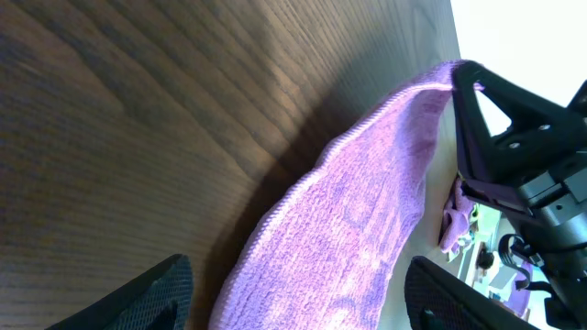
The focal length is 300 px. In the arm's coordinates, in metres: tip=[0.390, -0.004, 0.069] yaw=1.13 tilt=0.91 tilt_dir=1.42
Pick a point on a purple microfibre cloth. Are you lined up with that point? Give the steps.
Purple microfibre cloth: at (308, 279)
Going straight down, the gripper lands at: (165, 210)
Offset right in the picture ≈ 0.111 m
Offset up in the picture ≈ -0.093 m
Picture right, in the arm's axes = (cos(yaw), sin(yaw)) = (cos(1.13), sin(1.13)) = (0.427, 0.904)
Picture up, in the arm's axes = (-sin(yaw), cos(yaw)) = (-0.904, 0.427)
Move = offset right × picture right + offset up × picture up = 0.111 × (0.427, 0.904) + (-0.093) × (-0.904, 0.427) = (0.131, 0.061) m
New position = tip + move = (0.390, -0.004) + (0.131, 0.061) = (0.521, 0.057) m
Distance to move = √(0.131² + 0.061²) = 0.145 m
Lined up (within 0.02 m)? 0.145 ≥ 0.02, so no
